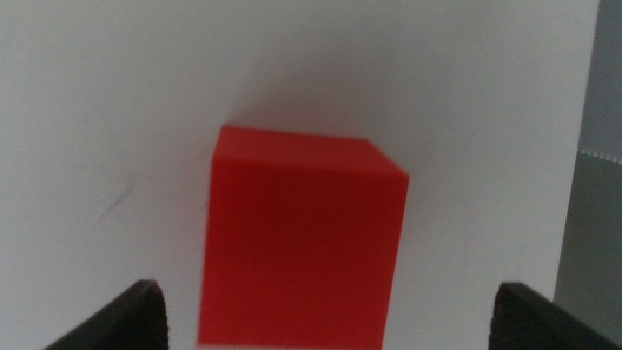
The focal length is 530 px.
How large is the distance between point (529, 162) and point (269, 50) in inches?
3.75

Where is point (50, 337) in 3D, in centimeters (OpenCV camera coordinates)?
(-8.8, 5.5, 17.6)

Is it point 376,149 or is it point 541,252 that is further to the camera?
point 541,252

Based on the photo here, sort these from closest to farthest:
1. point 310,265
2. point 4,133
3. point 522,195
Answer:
point 310,265 → point 4,133 → point 522,195

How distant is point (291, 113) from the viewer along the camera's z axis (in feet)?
0.556

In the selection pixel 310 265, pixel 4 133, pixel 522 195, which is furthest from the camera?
pixel 522 195

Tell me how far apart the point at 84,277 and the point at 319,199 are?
9.3 cm

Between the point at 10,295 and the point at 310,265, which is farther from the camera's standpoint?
the point at 10,295

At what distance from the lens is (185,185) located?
0.559 ft

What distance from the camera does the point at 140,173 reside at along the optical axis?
168mm

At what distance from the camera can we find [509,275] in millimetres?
192

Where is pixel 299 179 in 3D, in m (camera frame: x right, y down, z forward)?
(-0.003, 0.001, 0.128)

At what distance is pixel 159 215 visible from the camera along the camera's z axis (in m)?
0.172

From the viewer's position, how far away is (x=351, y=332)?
0.457ft

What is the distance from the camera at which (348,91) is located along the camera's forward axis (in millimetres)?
170

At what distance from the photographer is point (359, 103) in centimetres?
17.2

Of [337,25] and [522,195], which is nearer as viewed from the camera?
[337,25]

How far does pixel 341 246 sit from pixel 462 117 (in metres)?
0.071

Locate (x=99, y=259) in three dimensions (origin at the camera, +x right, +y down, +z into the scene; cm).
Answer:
(-6.9, 2.8, 17.3)

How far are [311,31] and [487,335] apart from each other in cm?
12.5

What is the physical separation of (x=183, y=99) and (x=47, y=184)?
50mm

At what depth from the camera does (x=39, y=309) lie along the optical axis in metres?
0.174

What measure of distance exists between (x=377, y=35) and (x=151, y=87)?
7.2 cm
